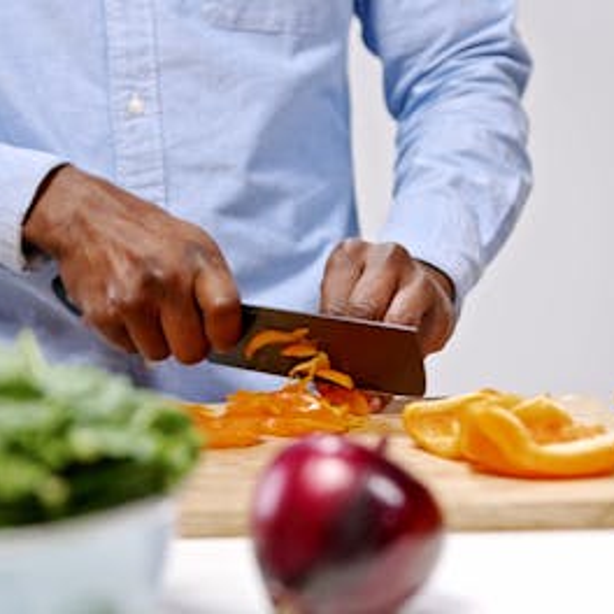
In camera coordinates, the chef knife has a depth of 1.66m.
